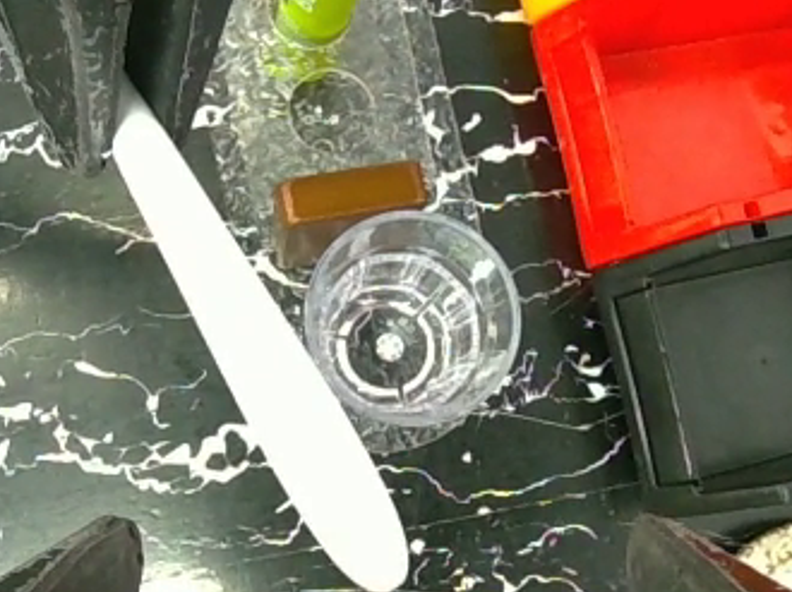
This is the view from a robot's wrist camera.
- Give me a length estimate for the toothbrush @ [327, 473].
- 9.6 cm.
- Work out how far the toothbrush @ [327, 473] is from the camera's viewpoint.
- 15.3 cm.
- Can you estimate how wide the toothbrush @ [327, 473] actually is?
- 1.3 cm.
